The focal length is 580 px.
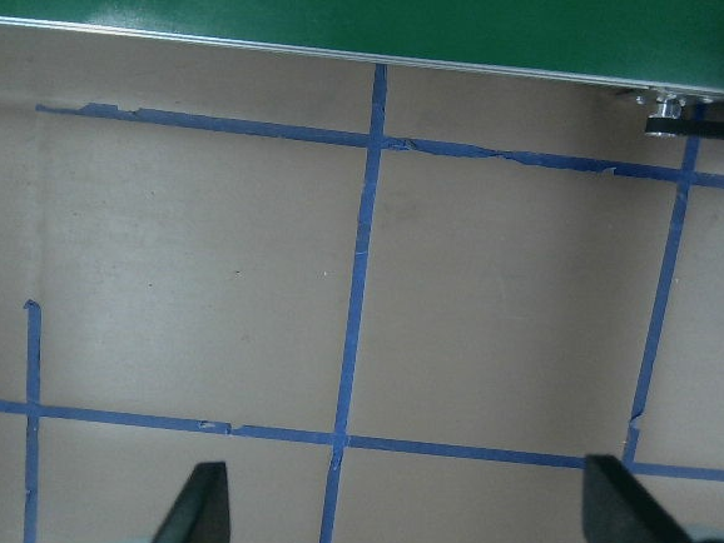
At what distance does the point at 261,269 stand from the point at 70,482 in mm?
240

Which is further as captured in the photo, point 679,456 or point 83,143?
point 679,456

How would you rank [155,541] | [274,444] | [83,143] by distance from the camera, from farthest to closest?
1. [274,444]
2. [83,143]
3. [155,541]

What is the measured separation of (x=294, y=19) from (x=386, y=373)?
269 mm

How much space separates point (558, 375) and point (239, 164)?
30.0cm

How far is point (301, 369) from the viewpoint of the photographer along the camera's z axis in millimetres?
465

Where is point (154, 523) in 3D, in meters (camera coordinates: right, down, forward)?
(-0.173, 0.211, 0.488)

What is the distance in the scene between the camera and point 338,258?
449 mm

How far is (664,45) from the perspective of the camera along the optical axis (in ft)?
1.163

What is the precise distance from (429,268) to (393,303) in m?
0.039

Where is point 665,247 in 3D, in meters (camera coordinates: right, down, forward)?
(0.235, -0.019, 0.452)

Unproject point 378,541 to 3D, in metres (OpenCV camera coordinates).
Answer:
(0.014, 0.227, 0.495)

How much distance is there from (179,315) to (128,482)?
15.0 centimetres

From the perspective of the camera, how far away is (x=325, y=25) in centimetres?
34.9

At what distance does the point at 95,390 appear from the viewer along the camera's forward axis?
1.526ft

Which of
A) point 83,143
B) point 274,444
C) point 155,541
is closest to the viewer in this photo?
point 155,541

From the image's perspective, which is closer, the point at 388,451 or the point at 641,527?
the point at 641,527

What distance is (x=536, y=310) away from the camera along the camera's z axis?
18.09 inches

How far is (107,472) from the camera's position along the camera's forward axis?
18.84 inches

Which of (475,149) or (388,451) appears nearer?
(475,149)

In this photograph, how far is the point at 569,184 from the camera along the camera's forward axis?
17.37 inches

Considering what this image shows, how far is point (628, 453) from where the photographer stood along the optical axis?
19.04 inches

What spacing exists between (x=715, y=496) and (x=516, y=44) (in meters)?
0.410
